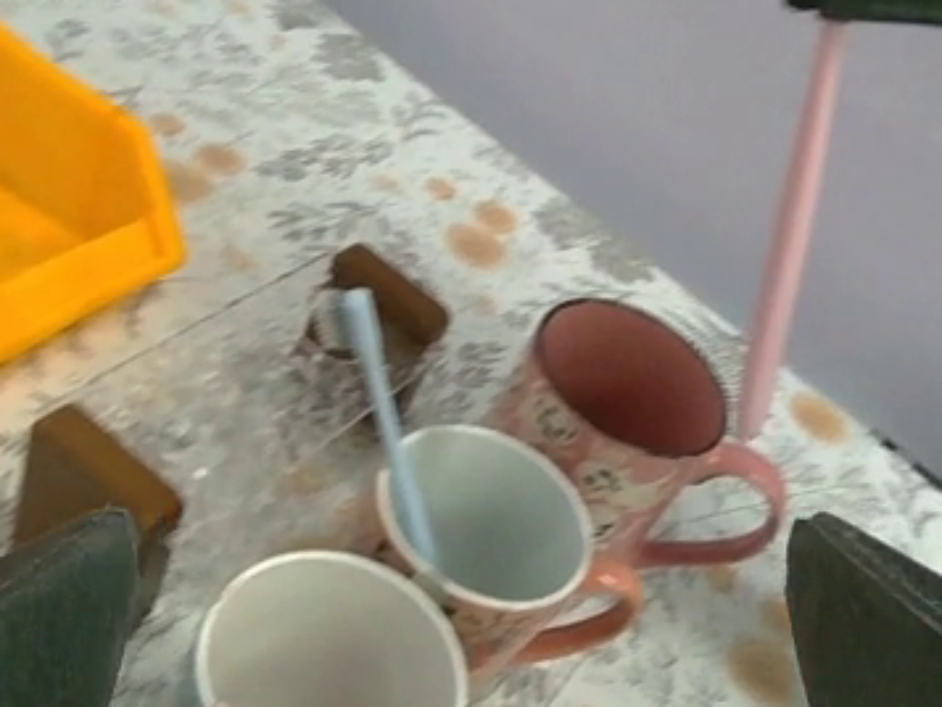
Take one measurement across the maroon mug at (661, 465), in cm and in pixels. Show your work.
Real span: about 13.5 cm
Edge pixels: (542, 325), (742, 560)
Span in the image = sqrt((742 - 542)^2 + (560 - 325)^2) = 309 px
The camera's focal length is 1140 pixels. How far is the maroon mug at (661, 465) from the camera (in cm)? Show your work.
Depth = focal length * real span / span in the image = 1140 * 13.5 / 309 = 49.8 cm
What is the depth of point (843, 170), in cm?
74.9
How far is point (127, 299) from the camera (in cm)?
55.9
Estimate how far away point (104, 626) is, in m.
0.137
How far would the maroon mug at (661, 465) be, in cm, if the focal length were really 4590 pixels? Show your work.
Depth = focal length * real span / span in the image = 4590 * 13.5 / 309 = 200.5 cm
